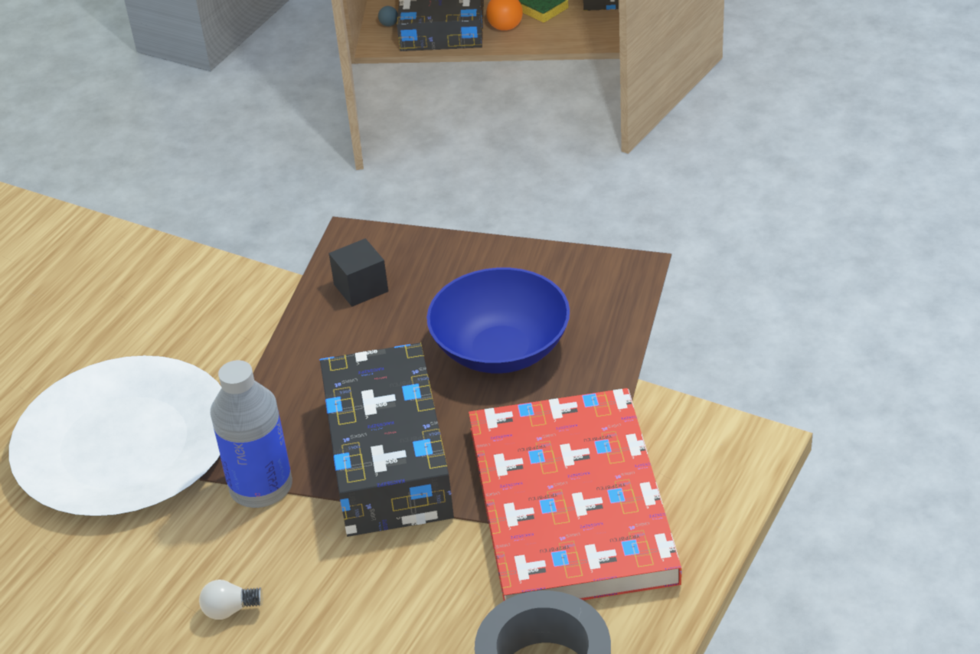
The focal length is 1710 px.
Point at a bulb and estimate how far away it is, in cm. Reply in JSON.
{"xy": [227, 599], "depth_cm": 148.4}
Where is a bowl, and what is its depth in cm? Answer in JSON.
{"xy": [498, 318], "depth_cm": 176.4}
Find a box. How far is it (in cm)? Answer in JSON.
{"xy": [386, 440], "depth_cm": 156.6}
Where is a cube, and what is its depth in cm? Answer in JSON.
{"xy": [358, 272], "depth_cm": 177.7}
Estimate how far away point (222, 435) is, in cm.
154.0
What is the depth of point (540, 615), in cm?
143.7
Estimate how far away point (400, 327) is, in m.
1.772
